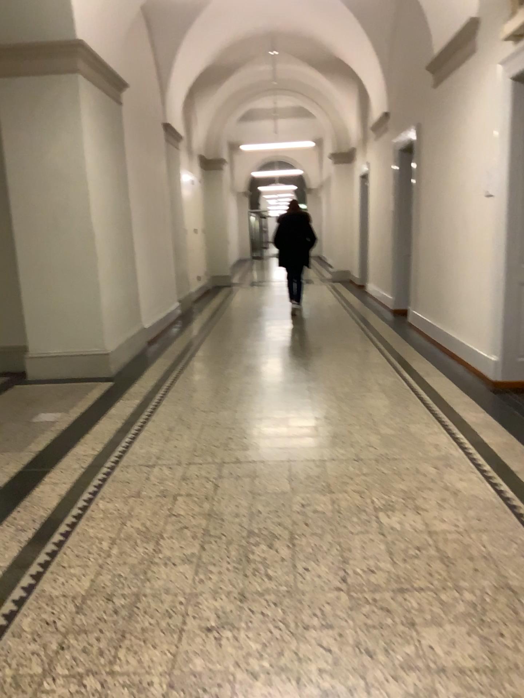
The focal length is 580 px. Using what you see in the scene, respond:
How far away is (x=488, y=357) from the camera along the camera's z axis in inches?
193

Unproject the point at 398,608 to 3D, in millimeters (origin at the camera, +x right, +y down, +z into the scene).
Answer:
(499, 968, 2092)

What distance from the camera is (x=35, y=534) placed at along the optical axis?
2701 millimetres

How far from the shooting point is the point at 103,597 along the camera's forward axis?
2217mm

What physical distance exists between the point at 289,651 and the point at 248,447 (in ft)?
5.97

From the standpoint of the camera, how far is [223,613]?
6.86ft

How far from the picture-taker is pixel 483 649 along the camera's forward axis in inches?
73.6

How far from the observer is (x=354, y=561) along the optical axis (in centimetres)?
238

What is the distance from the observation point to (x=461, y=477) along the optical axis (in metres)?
3.13

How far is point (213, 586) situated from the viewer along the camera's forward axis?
2254mm

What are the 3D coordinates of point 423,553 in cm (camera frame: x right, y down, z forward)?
(68, 89, 242)

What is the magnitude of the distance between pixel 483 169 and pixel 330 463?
3126mm

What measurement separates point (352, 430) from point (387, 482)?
2.71 ft

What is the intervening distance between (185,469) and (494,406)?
92.9 inches

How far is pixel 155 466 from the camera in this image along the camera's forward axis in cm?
342

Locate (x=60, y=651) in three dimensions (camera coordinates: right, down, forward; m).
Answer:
(-0.67, 1.04, 1.93)

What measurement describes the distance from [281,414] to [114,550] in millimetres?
1958

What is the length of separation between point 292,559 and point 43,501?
142 cm
